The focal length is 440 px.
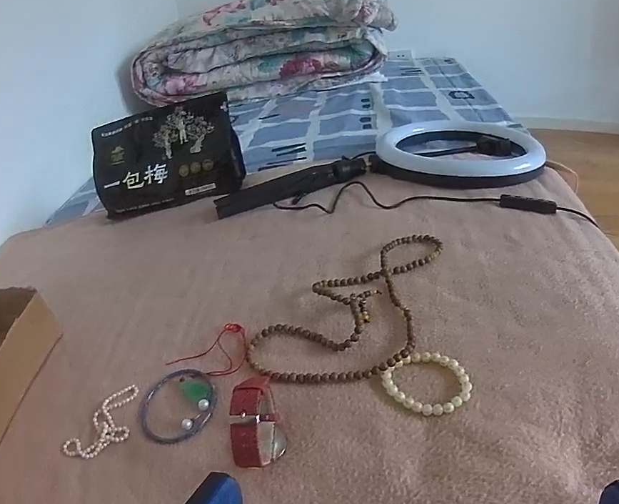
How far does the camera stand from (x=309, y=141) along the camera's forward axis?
32.72 inches

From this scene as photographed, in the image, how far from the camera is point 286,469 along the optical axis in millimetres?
269

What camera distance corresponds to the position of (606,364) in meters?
0.275

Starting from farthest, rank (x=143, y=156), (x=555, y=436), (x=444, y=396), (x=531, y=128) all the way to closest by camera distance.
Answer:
1. (x=531, y=128)
2. (x=143, y=156)
3. (x=444, y=396)
4. (x=555, y=436)

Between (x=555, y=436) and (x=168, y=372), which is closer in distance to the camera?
(x=555, y=436)

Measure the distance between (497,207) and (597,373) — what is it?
265mm

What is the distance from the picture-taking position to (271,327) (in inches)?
14.91

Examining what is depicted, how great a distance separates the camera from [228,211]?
0.586 m

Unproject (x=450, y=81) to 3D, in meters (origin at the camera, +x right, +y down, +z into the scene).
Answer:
(0.364, -0.498, 1.141)

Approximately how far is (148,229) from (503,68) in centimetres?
149.2

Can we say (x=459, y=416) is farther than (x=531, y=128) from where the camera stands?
No

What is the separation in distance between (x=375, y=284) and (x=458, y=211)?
0.165m

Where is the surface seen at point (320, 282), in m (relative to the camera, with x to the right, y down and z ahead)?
(0.010, 0.028, 0.409)

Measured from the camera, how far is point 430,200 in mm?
529

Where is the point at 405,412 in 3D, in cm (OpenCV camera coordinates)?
(6.5, 11.1, 28.5)

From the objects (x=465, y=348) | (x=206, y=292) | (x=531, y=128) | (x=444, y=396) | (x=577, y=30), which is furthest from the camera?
(x=531, y=128)

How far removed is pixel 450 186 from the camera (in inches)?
21.51

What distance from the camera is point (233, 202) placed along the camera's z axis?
58.4cm

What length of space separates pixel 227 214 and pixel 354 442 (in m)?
0.387

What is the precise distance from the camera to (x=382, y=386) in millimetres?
307

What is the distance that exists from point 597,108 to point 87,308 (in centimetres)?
191.5

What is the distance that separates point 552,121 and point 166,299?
5.676 feet

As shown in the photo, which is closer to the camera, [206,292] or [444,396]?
[444,396]
